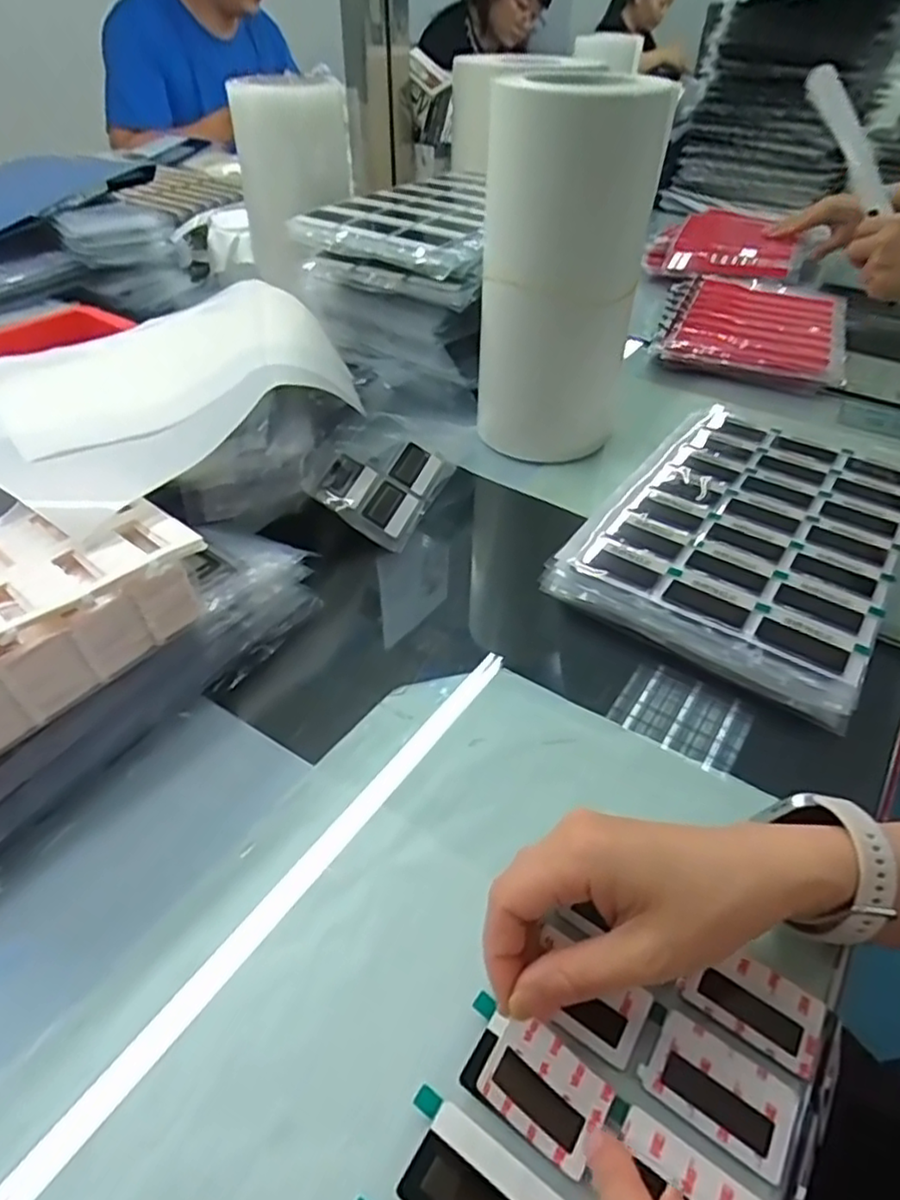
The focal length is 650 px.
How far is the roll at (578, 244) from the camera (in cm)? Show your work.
Edge pixels: (586, 70), (567, 462)
True span ≈ 33.5 cm
Span in pixels = √((586 − 567)² + (462 − 70)²) = 392 px
Distance from the camera = focal length × true span / span in pixels = 650 × 33.5 / 392 = 55.5 cm
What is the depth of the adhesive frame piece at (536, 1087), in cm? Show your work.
Edge pixels: (489, 1022), (603, 1125)
True span ≈ 6.0 cm
Span in pixels = √((603 − 489)² + (1125 − 1022)²) = 154 px
Distance from the camera = focal length × true span / span in pixels = 650 × 6.0 / 154 = 25.3 cm
